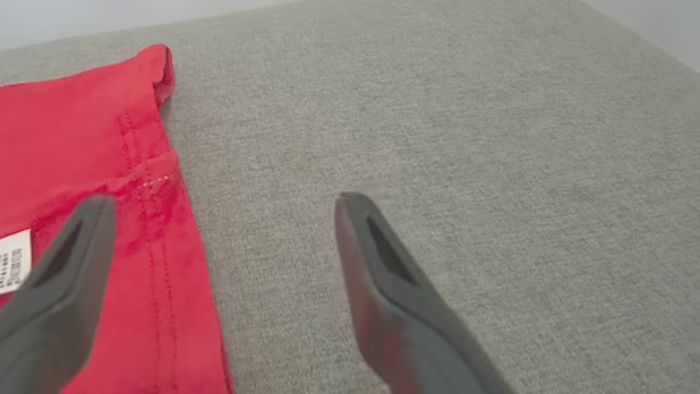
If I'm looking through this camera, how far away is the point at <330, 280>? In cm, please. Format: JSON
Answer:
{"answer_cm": 17.0}
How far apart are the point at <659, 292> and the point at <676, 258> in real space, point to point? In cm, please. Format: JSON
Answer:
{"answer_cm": 1.7}
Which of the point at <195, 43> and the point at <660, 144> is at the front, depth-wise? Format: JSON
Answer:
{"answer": "point at <660, 144>"}
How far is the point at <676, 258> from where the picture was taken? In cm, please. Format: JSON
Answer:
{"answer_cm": 19.0}
